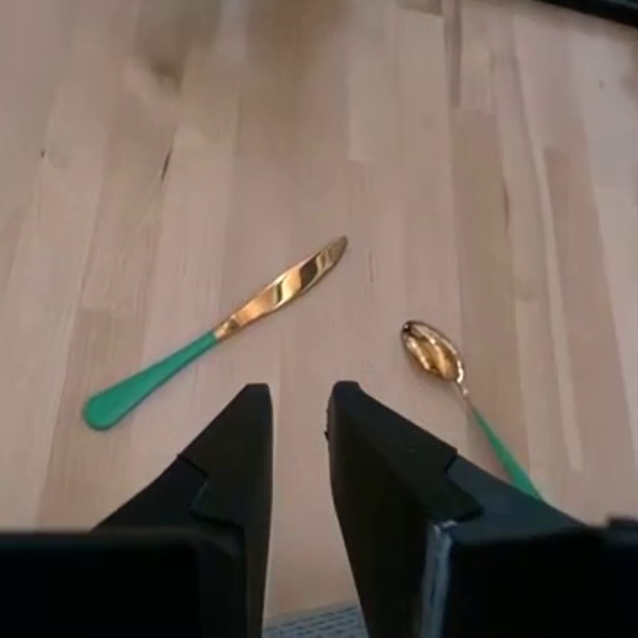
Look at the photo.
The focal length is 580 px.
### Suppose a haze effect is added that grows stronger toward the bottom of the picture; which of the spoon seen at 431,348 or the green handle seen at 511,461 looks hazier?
the green handle

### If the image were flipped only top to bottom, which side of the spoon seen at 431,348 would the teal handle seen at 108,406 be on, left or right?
left

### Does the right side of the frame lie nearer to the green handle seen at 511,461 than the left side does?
yes

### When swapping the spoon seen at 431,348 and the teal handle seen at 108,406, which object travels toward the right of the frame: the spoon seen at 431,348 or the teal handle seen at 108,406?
the teal handle

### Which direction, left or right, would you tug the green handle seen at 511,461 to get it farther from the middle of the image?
right

